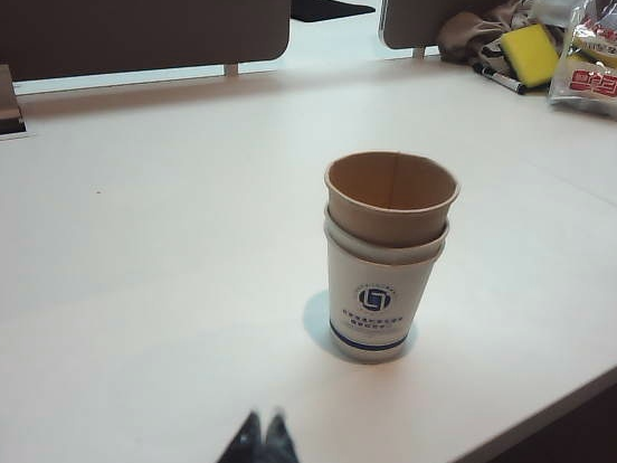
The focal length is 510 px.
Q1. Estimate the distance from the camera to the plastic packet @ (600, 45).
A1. approximately 76.7 centimetres

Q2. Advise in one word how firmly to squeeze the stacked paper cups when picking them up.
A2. Gently

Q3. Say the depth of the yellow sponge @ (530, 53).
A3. approximately 85.5 centimetres

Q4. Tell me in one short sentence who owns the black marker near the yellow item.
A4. I can't tell from the photo who owns the marker.

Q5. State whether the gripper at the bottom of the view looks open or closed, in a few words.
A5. Closed, or nearly so

